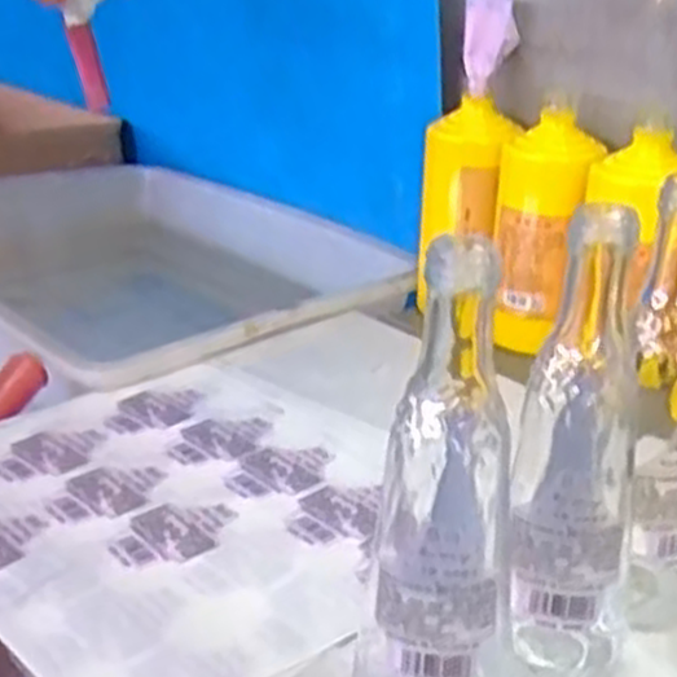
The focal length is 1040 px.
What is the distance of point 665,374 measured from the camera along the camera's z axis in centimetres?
46.4

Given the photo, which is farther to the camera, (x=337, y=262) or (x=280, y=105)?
(x=280, y=105)

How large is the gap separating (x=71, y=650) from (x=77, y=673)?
1.6cm

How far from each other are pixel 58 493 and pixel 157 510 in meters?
0.064

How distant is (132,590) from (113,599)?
12 millimetres

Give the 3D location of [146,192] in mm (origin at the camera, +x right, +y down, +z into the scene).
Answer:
(-229, -172, 1249)

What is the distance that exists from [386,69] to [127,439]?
2.430 feet

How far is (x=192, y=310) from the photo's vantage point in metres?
1.140

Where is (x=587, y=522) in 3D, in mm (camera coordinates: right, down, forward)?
(103, 76, 426)

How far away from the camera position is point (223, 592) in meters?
0.524

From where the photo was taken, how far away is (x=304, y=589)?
1.723ft

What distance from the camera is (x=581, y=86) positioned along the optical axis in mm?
831

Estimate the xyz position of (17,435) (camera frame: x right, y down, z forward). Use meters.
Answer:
(-0.210, 0.064, 0.674)

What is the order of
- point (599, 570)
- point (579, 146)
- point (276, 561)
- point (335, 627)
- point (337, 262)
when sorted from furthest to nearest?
1. point (337, 262)
2. point (579, 146)
3. point (276, 561)
4. point (335, 627)
5. point (599, 570)

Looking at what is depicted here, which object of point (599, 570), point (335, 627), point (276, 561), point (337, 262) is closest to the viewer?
point (599, 570)

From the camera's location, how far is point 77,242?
4.030ft

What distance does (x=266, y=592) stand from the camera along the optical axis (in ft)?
1.716

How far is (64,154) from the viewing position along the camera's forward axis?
1.310m

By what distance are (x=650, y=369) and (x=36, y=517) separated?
1.127ft

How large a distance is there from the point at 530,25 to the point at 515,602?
1.857 feet

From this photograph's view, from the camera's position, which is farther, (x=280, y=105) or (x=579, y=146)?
(x=280, y=105)

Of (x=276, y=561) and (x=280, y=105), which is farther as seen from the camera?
(x=280, y=105)

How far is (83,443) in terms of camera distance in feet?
2.183
